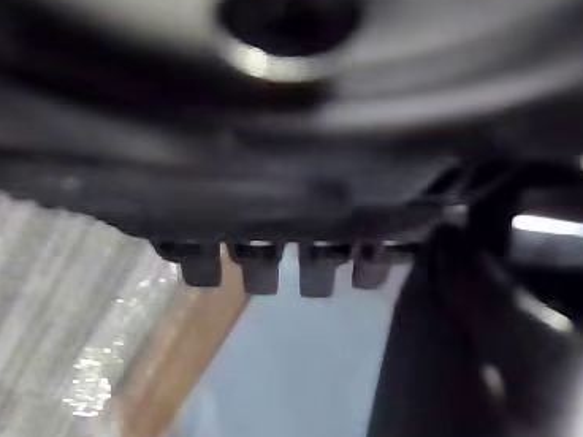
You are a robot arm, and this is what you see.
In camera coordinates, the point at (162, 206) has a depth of 6.9 centimeters.
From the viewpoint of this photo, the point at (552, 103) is 4.8 centimeters away.
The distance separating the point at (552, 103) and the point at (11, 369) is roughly 77.0 centimeters.
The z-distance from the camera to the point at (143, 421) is 57.4 centimeters.
